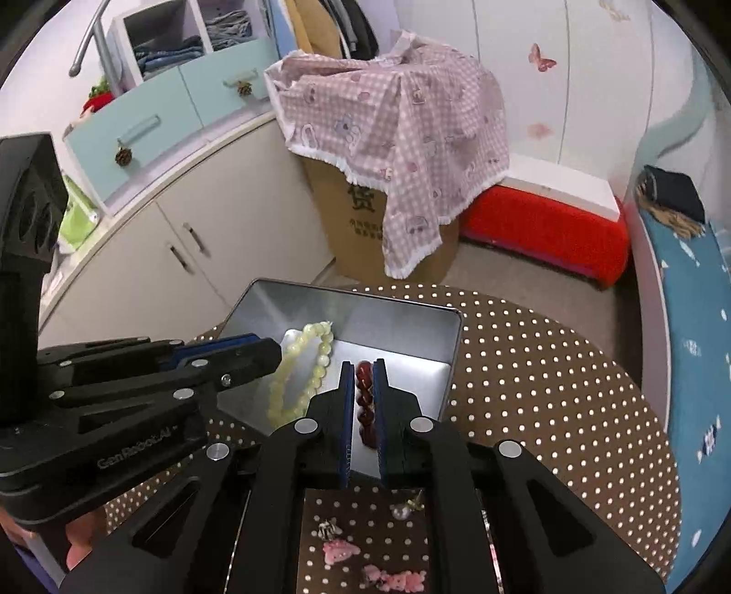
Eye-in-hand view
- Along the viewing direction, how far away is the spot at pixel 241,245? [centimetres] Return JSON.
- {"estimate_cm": 82.2}
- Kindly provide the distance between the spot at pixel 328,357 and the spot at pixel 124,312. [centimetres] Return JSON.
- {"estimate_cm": 67.7}
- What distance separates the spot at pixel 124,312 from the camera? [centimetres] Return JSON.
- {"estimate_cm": 54.4}
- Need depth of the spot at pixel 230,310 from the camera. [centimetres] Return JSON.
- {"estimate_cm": 86.5}
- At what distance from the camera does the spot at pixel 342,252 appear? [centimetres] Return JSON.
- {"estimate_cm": 117.6}
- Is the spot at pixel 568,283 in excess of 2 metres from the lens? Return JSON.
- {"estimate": false}
